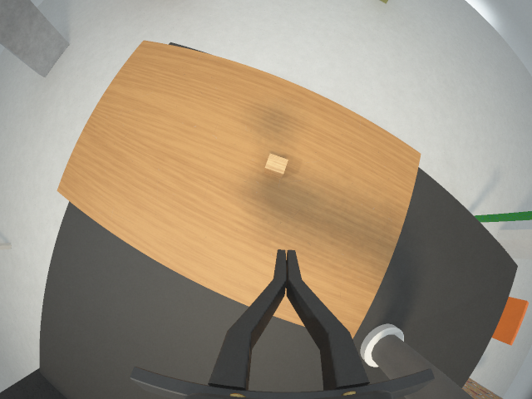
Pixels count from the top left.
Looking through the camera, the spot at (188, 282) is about 13.0 in away.
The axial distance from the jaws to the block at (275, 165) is 8.0 in.
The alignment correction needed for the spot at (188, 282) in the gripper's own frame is 5.6 in to the left and 6.8 in down.
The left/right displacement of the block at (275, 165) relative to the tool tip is 0.3 in to the left.
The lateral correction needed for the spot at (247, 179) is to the left.
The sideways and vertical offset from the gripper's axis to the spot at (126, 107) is 11.6 in to the left and 3.9 in up.
